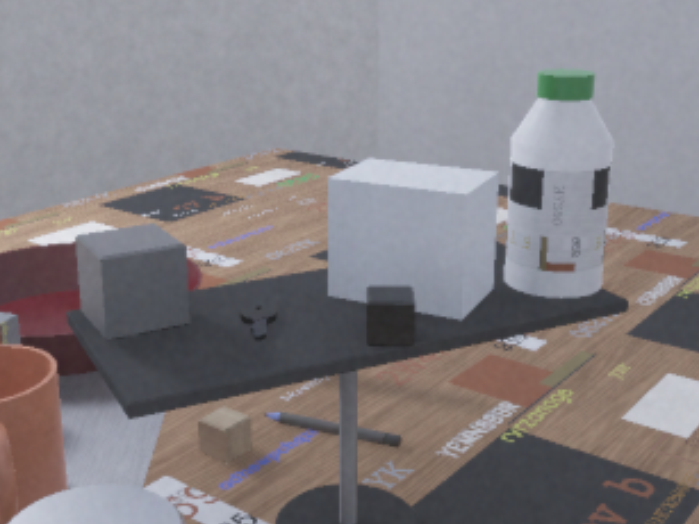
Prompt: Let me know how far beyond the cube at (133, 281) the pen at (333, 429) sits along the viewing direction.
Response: about 20.5 cm

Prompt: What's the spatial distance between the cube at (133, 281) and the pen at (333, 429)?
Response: about 25.0 cm

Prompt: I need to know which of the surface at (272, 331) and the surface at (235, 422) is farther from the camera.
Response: the surface at (235, 422)

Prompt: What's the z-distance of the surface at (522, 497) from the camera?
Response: about 61.9 cm

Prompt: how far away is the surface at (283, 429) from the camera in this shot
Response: about 69.7 cm

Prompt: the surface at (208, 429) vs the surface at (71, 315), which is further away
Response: the surface at (208, 429)

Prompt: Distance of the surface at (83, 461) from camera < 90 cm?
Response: yep

